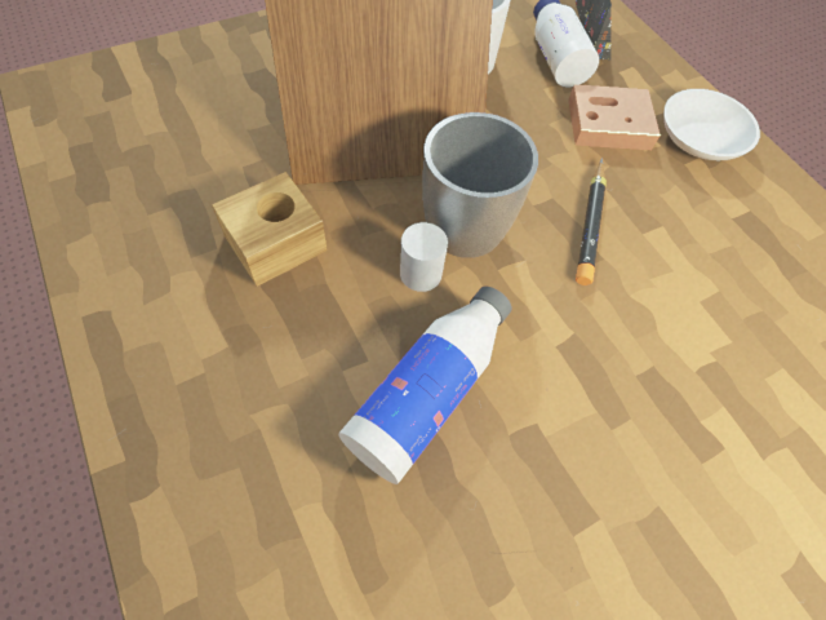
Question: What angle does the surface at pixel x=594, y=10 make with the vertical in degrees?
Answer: ~0°

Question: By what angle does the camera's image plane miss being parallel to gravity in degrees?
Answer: ~61°

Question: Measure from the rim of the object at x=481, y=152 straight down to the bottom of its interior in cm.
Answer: ~8.4 cm

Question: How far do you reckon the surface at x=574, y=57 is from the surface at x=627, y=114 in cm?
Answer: ~8.0 cm

